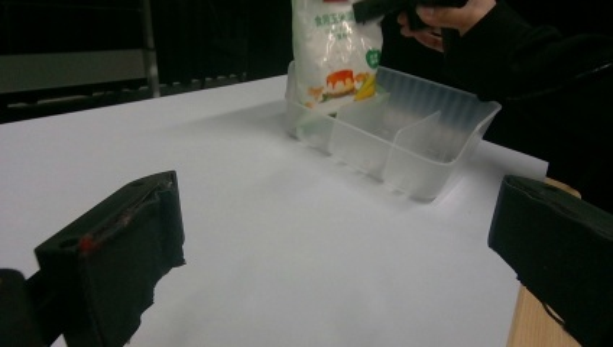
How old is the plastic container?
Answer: Can't tell from the photo.
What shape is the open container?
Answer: It is roughly rectangular, with sloping sides.
Seen from the camera, which is farther off, the spot at (57, 54) or the bin at (405, 140)?
Answer: The spot at (57, 54).
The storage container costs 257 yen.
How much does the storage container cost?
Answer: 257 yen.
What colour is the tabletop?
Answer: White.
